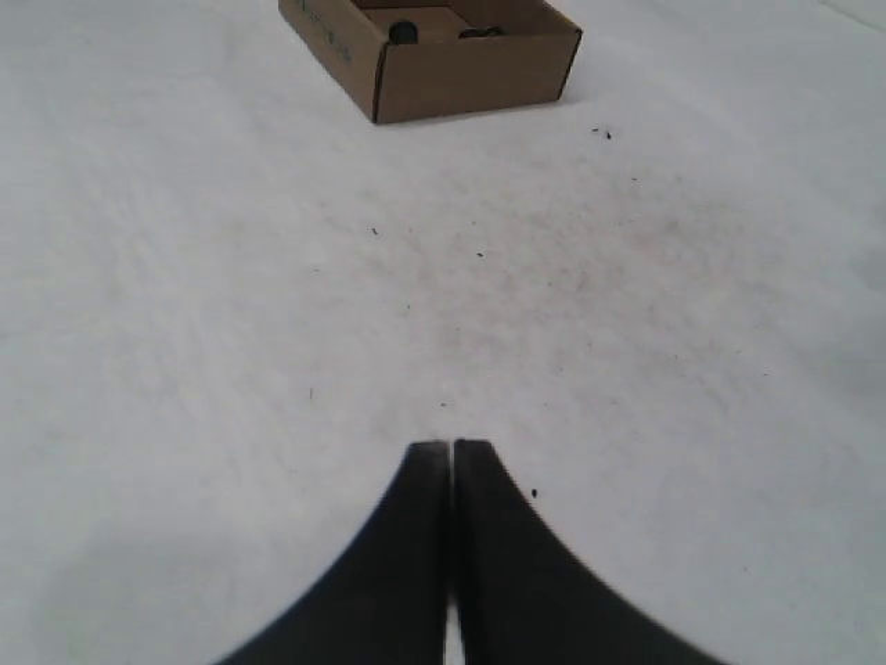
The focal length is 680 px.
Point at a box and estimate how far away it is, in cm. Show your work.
Position in the image: (464, 76)
Edges: (319, 62), (573, 62)
Span in pixels = 573 - 319 = 254 px
True span ~ 17.3 cm
Depth = focal length * true span / span in pixels = 680 * 17.3 / 254 = 46.3 cm
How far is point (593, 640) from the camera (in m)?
0.06
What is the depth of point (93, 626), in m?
0.20
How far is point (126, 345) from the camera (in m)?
0.27
